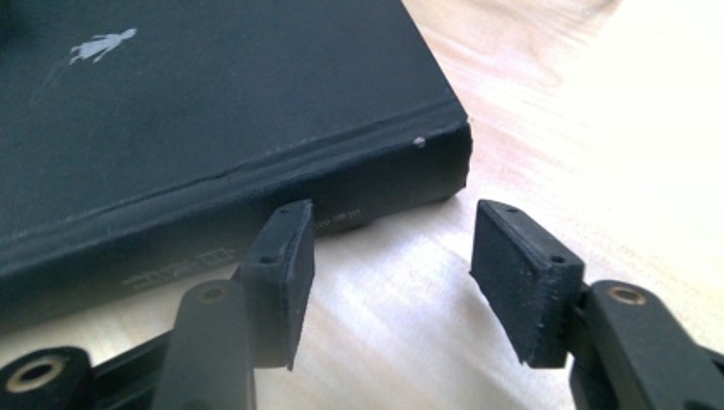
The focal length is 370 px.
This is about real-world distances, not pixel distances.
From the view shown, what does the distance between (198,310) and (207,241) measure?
4.2cm

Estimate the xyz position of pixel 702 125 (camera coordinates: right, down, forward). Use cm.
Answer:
(12.5, -2.9, 13.6)

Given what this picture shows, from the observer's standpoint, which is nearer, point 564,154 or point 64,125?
point 64,125

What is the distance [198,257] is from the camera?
100 mm

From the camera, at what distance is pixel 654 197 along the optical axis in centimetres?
12.6

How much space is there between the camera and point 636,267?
0.383 ft

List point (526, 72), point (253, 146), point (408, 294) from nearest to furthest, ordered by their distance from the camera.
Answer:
point (253, 146), point (408, 294), point (526, 72)

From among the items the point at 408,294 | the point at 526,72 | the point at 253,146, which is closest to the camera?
the point at 253,146

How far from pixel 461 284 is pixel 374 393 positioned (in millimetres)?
43

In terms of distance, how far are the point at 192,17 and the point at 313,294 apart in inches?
4.16

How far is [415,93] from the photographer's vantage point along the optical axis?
0.10 meters

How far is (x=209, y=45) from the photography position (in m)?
0.12

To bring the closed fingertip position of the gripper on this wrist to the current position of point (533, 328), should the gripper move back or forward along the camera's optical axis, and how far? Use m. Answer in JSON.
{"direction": "back", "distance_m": 0.040}

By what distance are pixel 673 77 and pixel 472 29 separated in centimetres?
8.2

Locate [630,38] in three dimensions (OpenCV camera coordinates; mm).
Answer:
(115, -71, 157)

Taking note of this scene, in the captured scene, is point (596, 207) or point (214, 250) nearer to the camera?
point (214, 250)

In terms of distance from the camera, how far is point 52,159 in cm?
9.8

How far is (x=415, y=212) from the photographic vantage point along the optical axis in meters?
0.13

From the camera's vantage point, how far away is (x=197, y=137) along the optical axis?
0.319 ft

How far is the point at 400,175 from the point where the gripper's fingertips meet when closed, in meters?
0.02

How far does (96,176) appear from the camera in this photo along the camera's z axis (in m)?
0.10

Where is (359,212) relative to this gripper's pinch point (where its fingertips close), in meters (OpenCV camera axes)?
(-0.009, -0.004, 0.011)

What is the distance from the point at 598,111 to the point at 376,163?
9.7 cm

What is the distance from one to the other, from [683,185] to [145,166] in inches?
6.65

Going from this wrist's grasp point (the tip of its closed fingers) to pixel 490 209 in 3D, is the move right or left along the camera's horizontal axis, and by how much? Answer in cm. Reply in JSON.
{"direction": "right", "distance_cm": 2.3}

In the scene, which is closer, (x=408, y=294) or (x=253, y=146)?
(x=253, y=146)

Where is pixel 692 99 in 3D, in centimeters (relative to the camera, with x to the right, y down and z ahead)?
(12.6, -4.0, 14.1)
